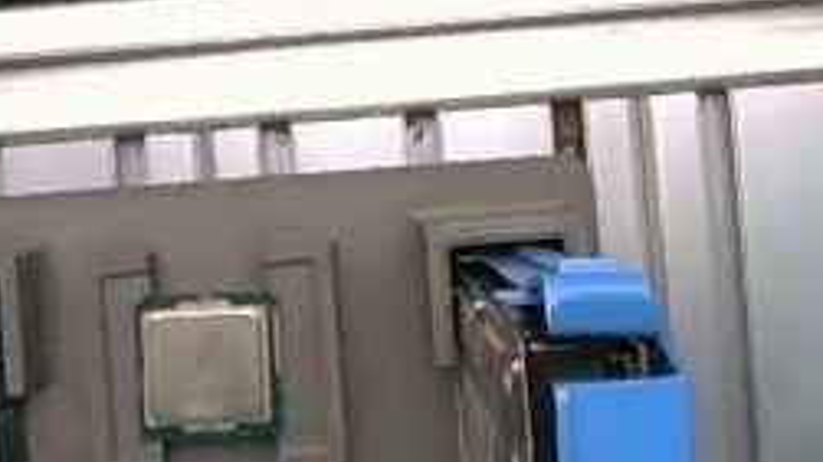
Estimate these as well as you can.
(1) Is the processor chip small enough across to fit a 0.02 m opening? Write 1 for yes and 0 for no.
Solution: 0
